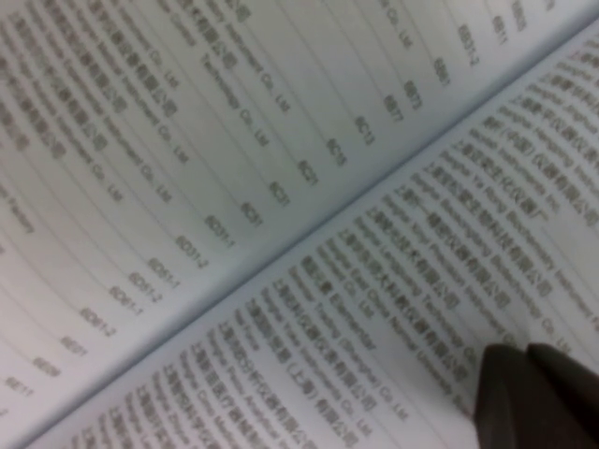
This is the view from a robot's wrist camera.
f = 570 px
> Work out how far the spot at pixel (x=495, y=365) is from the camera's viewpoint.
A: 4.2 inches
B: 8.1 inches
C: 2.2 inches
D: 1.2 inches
A
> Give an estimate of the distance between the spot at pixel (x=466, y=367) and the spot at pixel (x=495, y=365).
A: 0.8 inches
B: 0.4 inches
A
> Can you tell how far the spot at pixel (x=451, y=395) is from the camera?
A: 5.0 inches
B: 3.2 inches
A
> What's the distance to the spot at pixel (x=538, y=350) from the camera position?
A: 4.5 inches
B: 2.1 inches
A
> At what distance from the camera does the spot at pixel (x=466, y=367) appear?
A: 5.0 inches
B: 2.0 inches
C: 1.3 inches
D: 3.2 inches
A
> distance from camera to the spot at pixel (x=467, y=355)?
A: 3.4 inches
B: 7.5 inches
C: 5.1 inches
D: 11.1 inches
C
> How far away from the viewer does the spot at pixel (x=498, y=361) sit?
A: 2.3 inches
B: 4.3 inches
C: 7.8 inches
B
